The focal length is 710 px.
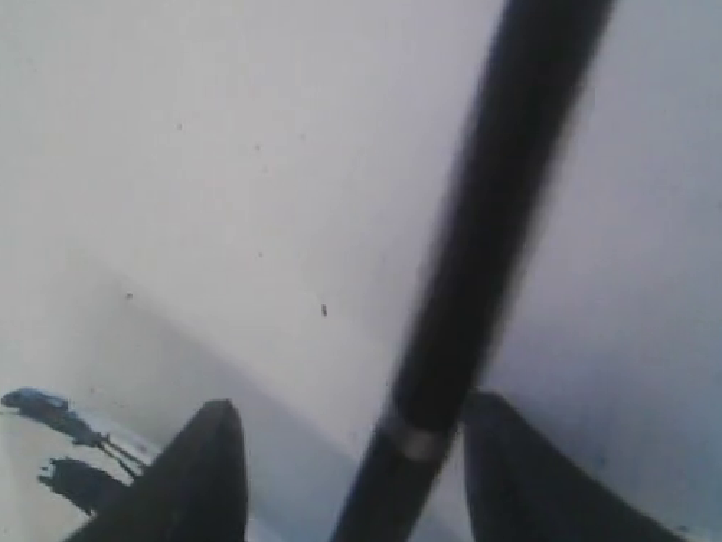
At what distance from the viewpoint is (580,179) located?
9.6 cm

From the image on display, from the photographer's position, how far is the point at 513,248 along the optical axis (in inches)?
4.15

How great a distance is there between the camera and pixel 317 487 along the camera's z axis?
151 mm

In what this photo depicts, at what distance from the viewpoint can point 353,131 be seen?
0.12 m

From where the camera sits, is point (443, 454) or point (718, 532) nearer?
point (718, 532)

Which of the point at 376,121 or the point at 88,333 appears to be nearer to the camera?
the point at 376,121

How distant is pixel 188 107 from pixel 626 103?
8.9cm

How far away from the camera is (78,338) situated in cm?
20.7

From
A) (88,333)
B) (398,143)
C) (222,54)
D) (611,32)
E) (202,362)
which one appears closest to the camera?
(611,32)

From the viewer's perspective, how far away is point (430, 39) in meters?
0.10

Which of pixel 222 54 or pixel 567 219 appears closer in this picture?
pixel 567 219

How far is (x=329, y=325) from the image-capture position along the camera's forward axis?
5.34 inches

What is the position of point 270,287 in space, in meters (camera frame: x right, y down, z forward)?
(-0.019, 0.003, 0.144)

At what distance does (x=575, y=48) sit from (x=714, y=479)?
0.06 m

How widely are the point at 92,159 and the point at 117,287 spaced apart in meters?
0.03

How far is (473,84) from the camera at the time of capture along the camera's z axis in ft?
0.34

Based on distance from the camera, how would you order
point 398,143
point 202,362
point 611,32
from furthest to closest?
point 202,362
point 398,143
point 611,32

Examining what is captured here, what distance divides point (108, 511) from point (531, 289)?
6.4 centimetres

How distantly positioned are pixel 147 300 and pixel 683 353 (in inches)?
4.96

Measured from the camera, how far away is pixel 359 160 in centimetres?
12.0

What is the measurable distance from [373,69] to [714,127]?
51mm

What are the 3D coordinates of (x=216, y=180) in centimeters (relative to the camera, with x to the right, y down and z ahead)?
(-3.0, -1.9, 14.6)

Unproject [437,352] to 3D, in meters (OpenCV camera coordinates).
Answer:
(0.013, 0.014, 0.120)
